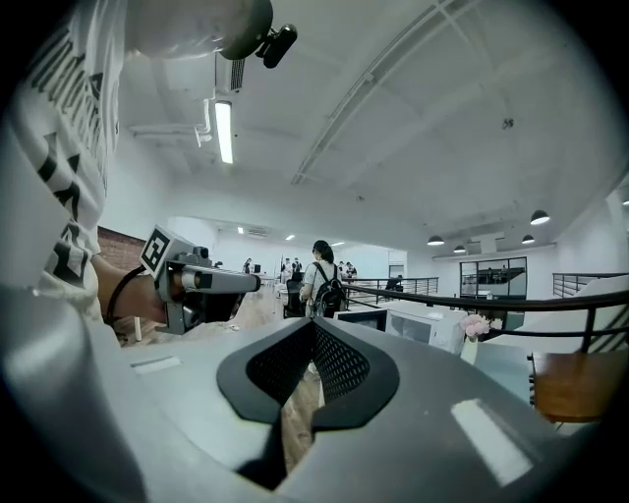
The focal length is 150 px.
(1) Do you think the spot at pixel column 424, row 324 or pixel column 345, row 221 is closer to the camera? Use a full sentence.
Solution: In the depth comparison of the spot at pixel column 424, row 324 and pixel column 345, row 221, the closer one is the spot at pixel column 424, row 324.
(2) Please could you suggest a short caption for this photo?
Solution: Gripper's view of a bright open-plan office
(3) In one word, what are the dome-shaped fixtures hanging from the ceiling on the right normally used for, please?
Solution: Lighting
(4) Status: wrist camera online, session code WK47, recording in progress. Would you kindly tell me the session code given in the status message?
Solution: WK47
(5) What's the camera depth reading for pixel column 203, row 190? Use a full sentence.
Solution: The photo places pixel column 203, row 190 at a depth of 2.91 meters.
(6) need distance pixel column 331, row 112 to the spot at pixel column 424, row 324
Use a full sentence.
Solution: The distance separating pixel column 331, row 112 and the spot at pixel column 424, row 324 is roughly 2.75 meters.
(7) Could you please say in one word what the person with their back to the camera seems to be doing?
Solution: Standing
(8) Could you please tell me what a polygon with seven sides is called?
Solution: A heptagon
